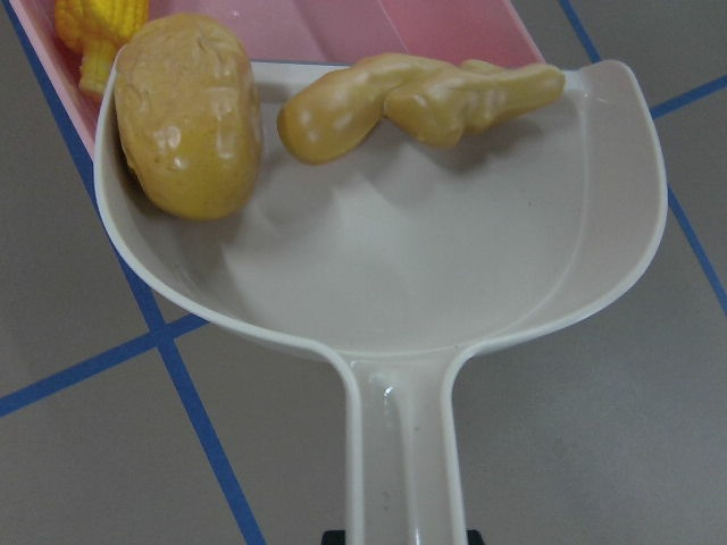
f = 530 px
The point at [626, 162] sits 0.221 m from the camera.
From the viewpoint of this photo, the point at [266, 464] is 0.320 m away.
Comparing how far the point at [245, 164] and the point at [180, 454] are from the camera, the farther is the point at [180, 454].
Looking at the point at [5, 269] and the point at [629, 313], what sits nearer the lens is the point at [5, 269].
